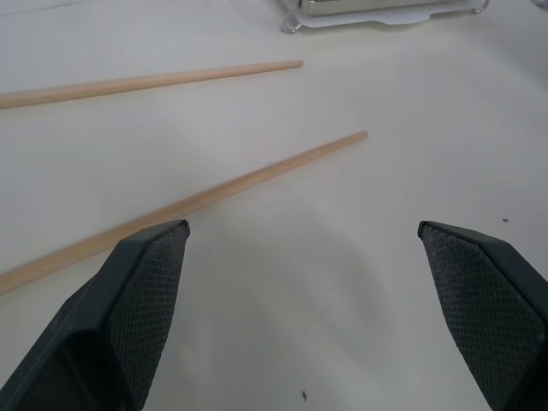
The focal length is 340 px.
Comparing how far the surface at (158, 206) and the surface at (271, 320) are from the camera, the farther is the surface at (158, 206).
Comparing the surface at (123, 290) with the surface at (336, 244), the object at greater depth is the surface at (336, 244).
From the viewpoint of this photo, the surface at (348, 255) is 16 cm away.
